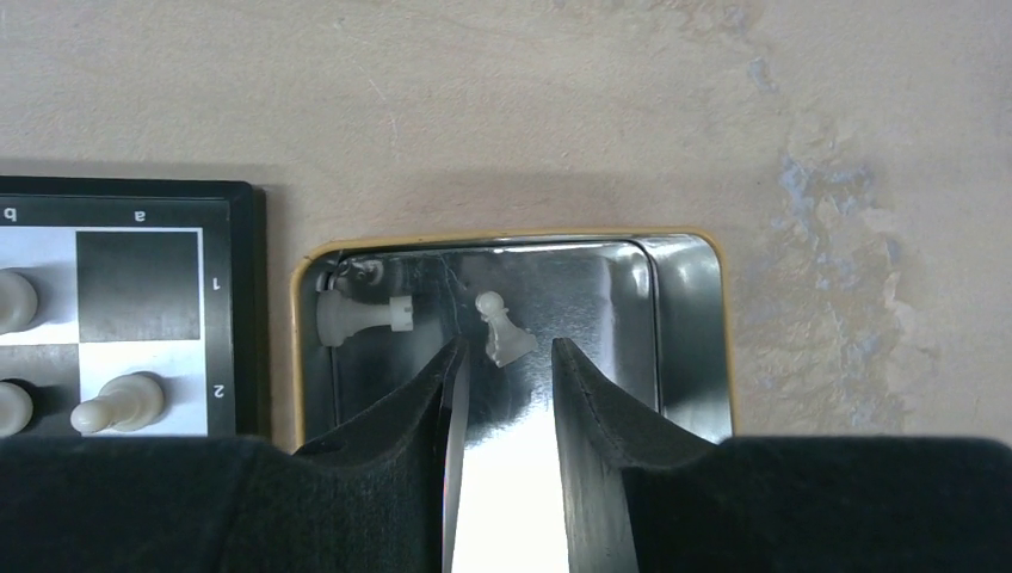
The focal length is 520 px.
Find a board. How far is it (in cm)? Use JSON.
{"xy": [139, 256], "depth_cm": 14.7}
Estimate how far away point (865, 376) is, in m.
0.210
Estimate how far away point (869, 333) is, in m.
0.210
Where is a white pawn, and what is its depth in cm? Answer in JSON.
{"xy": [511, 340], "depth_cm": 17.4}
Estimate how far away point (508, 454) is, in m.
0.181
